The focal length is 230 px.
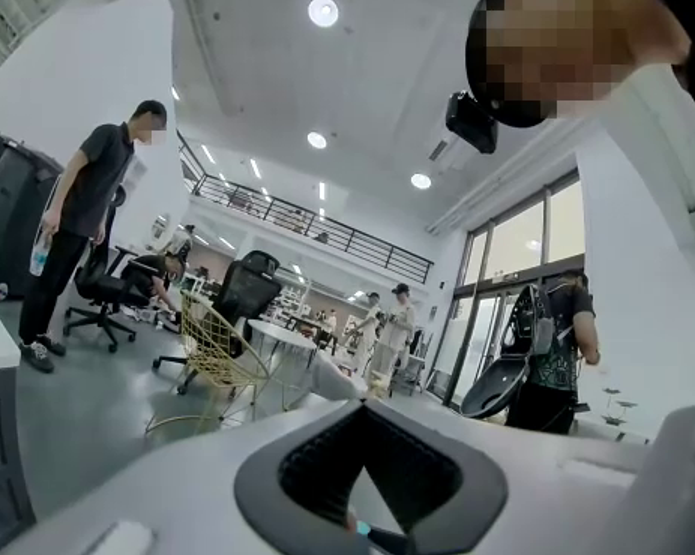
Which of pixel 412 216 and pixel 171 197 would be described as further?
pixel 412 216

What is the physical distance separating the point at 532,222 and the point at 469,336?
2560 mm

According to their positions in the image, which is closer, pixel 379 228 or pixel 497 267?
pixel 497 267

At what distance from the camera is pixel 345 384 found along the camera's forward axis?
2.150m

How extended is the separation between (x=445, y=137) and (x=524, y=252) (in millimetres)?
2634

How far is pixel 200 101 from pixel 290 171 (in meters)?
3.590

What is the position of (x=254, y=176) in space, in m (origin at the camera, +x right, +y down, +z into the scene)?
(-3.018, -3.290, 6.791)

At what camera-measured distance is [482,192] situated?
4489 millimetres

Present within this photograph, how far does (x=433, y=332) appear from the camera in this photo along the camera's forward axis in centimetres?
512.7

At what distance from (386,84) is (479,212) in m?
3.505

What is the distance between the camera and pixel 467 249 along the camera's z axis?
5534mm

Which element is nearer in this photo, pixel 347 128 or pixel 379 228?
pixel 347 128

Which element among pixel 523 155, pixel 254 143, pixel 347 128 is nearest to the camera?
pixel 523 155

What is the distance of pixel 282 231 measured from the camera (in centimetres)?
587.7

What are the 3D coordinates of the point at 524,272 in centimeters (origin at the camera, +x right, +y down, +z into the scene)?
(297.1, -11.7, 319.2)

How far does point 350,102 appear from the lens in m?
4.431

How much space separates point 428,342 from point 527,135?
495.0 cm

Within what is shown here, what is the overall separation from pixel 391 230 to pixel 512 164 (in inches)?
147.25

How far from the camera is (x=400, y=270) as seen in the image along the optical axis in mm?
6428

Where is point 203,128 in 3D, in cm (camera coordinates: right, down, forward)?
(-469.4, -486.9, 597.5)

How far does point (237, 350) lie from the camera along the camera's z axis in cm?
153.2

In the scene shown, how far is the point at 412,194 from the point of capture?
6301mm

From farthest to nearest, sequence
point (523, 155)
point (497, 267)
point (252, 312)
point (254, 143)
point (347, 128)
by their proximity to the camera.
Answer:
point (254, 143), point (347, 128), point (497, 267), point (523, 155), point (252, 312)
